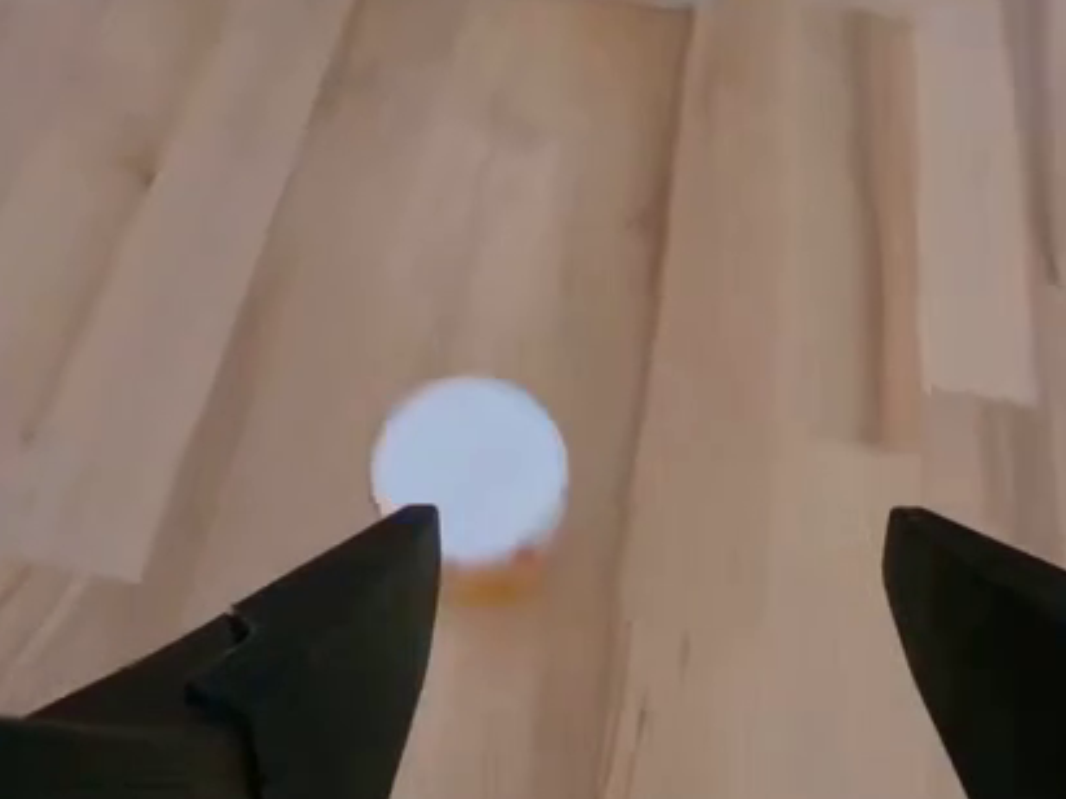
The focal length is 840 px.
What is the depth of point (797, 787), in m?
0.233
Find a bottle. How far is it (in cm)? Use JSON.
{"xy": [470, 481], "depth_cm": 19.3}
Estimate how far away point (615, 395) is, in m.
0.277
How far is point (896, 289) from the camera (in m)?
0.303
